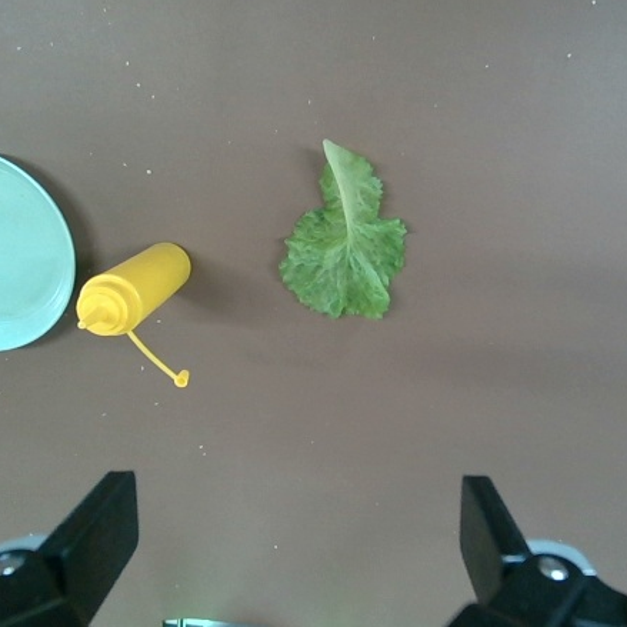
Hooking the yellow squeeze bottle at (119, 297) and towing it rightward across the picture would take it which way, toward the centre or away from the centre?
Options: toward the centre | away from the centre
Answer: toward the centre
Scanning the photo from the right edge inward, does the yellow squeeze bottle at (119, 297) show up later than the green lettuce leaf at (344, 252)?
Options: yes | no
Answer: yes
